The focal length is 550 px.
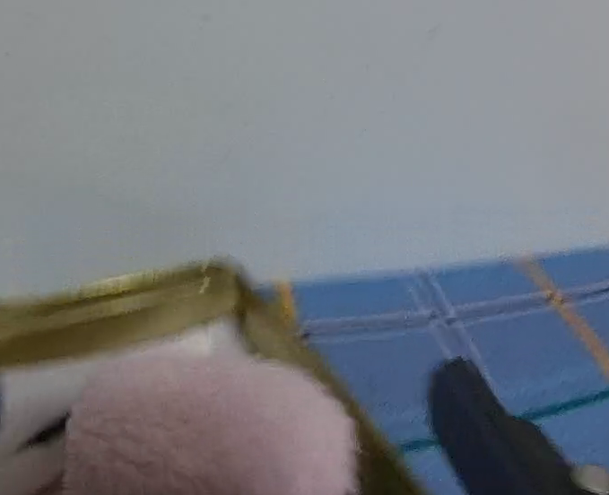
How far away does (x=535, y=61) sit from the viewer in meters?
0.271

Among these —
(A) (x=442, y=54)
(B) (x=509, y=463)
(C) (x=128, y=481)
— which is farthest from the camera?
(A) (x=442, y=54)

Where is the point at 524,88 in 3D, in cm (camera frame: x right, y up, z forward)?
(12.4, 8.4, 27.8)

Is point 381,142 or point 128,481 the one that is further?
point 381,142

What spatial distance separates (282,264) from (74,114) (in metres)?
0.135

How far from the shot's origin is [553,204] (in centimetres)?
32.4

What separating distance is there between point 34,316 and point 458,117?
0.226 m

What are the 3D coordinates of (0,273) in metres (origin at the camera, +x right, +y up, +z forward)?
(-0.165, -0.016, 0.269)

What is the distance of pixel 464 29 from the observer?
0.834 ft

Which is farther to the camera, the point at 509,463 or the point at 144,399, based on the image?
the point at 144,399

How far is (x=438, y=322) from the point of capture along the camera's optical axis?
10.92 inches

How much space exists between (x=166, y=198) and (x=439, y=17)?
16.4 cm

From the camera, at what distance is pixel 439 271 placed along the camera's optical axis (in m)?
0.320

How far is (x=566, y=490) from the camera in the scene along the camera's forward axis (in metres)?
0.072

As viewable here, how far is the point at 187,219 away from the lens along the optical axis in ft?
0.905

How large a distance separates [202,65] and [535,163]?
0.199 metres

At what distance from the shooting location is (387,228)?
0.303 metres

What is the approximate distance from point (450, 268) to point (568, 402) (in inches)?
4.64

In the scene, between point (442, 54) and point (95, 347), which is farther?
point (442, 54)

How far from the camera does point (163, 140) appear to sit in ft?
0.827

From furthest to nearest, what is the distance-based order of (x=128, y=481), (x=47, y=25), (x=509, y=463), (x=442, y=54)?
(x=442, y=54), (x=47, y=25), (x=128, y=481), (x=509, y=463)

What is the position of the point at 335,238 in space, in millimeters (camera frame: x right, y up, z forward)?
(17, 4, 300)

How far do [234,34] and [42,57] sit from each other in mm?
89
